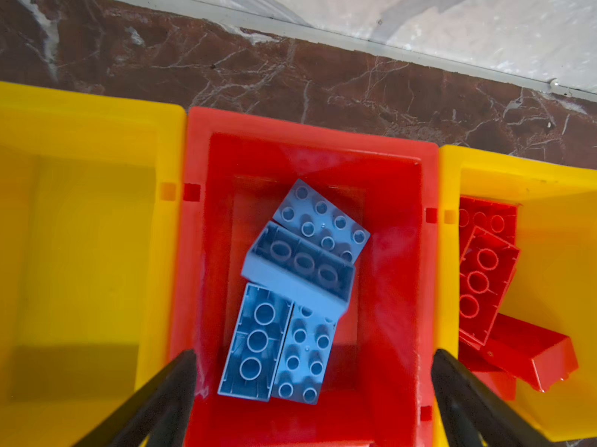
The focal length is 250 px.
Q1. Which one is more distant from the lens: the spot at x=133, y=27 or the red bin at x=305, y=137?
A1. the spot at x=133, y=27

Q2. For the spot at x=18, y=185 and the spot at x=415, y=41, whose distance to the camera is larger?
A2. the spot at x=415, y=41

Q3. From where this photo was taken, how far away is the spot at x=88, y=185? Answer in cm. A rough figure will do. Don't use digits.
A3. seventeen centimetres

